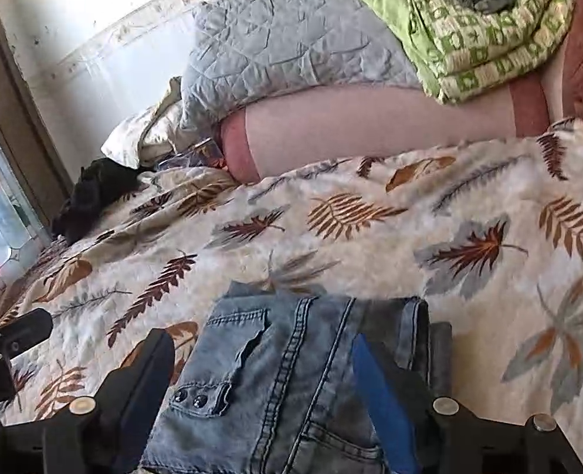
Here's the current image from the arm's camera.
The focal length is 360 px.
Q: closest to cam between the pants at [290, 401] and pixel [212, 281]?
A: the pants at [290, 401]
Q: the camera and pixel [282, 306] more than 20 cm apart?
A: yep
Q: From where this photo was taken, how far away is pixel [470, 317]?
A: 34.2 cm
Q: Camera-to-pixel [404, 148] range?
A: 75.2 cm
